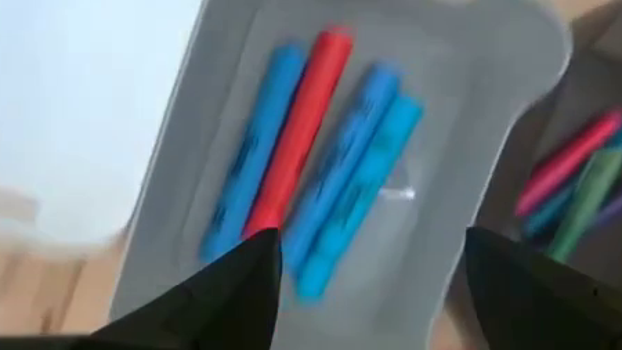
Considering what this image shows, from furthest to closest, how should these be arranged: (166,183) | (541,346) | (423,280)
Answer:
1. (423,280)
2. (166,183)
3. (541,346)

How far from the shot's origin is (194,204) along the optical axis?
9.55 inches

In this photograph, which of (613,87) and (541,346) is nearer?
(541,346)

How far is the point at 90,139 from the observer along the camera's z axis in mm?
238

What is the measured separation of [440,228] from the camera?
0.237m

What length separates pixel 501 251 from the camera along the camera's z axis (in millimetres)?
88

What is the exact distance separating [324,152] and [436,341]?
135mm

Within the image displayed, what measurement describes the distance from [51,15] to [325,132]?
0.149m

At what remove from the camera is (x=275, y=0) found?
0.231m

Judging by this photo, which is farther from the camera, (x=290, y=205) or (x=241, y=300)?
(x=290, y=205)

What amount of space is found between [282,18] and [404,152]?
0.097 metres

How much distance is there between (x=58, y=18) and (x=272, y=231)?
19.3cm

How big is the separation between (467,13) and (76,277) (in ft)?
0.804

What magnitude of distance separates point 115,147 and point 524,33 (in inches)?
8.14

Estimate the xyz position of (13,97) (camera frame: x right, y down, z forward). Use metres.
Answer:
(-0.150, -0.039, 0.233)

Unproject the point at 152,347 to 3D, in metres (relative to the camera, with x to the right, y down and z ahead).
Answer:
(-0.018, 0.020, 0.051)

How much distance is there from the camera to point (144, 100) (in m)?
0.236

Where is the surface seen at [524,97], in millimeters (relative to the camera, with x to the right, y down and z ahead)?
(97, -35, 197)

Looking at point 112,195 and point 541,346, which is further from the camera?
point 112,195

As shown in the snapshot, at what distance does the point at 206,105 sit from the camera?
0.203 meters

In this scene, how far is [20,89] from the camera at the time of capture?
0.763ft

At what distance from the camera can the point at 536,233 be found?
254 millimetres

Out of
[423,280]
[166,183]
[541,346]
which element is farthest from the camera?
[423,280]
